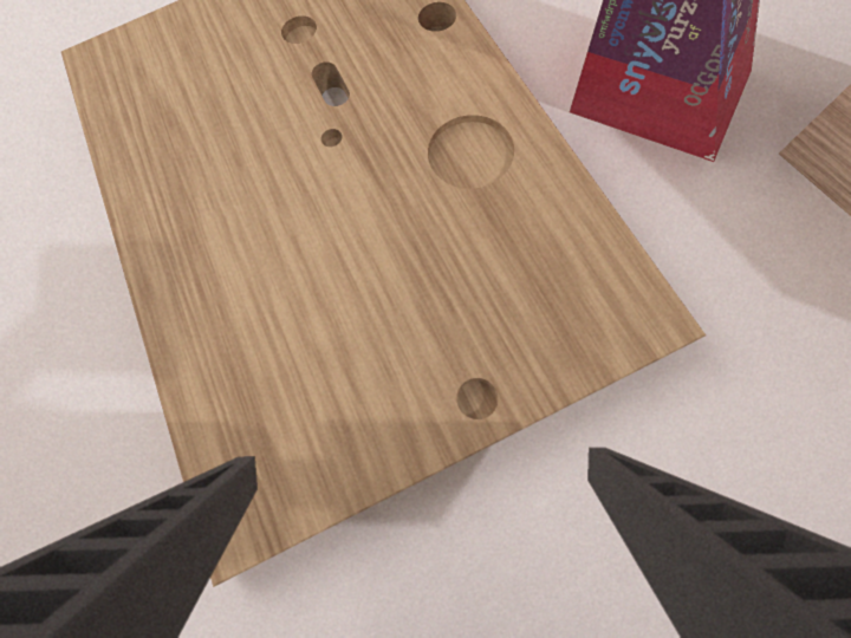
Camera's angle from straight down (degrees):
18
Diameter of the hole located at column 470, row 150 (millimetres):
29
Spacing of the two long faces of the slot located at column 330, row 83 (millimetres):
10
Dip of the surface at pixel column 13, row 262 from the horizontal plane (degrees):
0
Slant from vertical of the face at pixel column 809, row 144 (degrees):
0
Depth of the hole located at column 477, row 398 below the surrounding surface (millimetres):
5
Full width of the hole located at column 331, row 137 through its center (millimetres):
8
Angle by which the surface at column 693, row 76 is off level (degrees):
90
